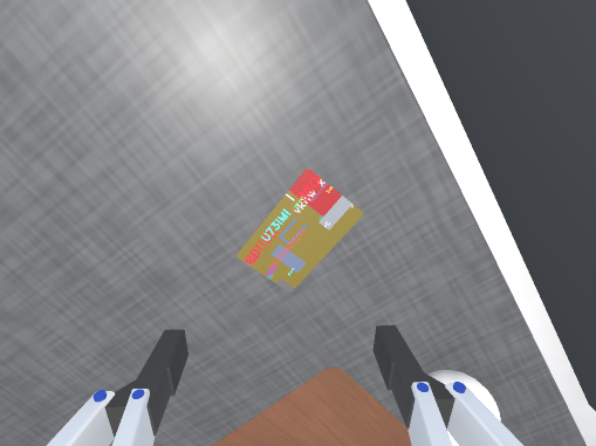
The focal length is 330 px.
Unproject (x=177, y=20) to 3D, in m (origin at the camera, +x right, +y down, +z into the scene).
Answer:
(-0.070, -0.116, 0.196)

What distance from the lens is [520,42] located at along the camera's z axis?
0.54m

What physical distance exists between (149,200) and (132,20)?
0.11 meters

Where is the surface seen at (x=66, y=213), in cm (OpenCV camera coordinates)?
(-16.7, -0.6, 23.3)

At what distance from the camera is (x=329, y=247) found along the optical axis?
25.1 centimetres

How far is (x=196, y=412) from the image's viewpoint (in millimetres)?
308

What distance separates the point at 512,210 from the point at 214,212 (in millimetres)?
920

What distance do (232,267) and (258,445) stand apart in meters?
0.21

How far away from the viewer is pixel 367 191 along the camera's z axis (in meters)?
0.24

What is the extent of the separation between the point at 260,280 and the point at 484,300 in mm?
185

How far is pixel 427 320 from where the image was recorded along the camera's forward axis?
0.28 metres

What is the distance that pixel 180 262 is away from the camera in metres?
0.25

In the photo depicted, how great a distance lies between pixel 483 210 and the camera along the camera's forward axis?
0.98 m

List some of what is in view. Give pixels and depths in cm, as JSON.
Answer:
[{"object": "card", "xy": [300, 231], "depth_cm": 24.5}]

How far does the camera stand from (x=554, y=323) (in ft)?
3.66
